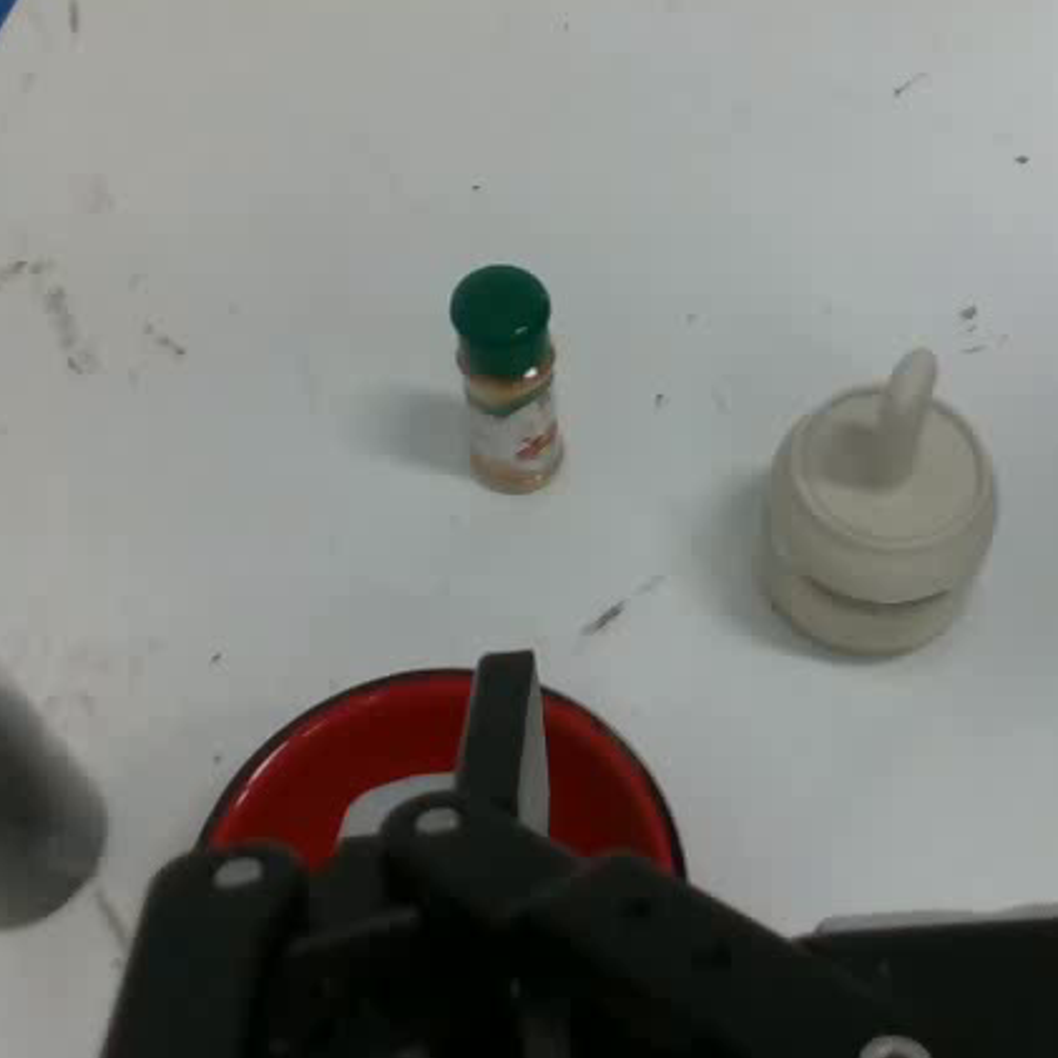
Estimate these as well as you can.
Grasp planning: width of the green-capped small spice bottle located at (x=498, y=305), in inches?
1.2 inches.
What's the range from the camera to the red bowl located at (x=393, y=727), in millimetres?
505 millimetres.
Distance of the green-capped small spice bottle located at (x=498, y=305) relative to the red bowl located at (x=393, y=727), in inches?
5.9 inches.
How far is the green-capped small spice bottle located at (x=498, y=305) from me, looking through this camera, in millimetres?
535 millimetres.
